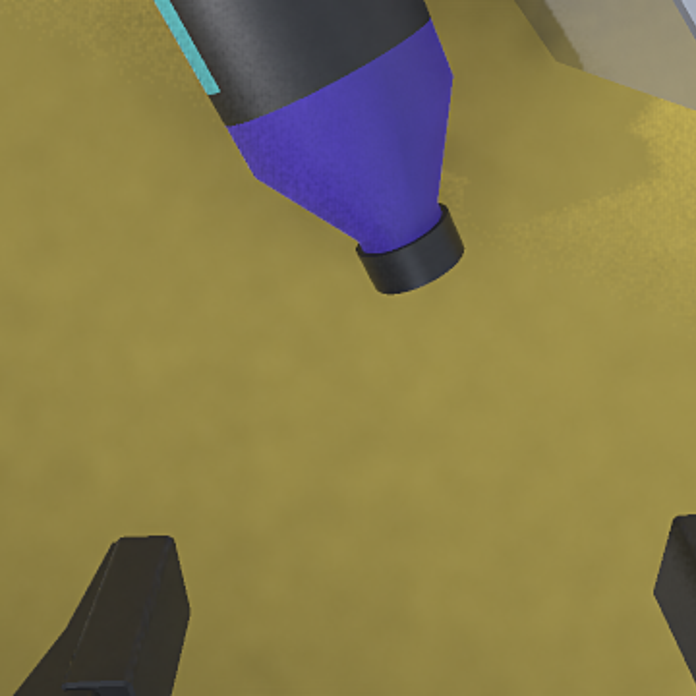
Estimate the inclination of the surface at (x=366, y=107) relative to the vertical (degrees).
roughly 78°
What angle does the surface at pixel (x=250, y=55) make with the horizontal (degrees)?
roughly 25°
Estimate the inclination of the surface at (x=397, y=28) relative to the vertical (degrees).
roughly 49°
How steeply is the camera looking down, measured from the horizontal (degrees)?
roughly 62°
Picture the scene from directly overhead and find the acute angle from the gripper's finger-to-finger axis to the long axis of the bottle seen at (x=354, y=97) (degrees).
roughly 66°
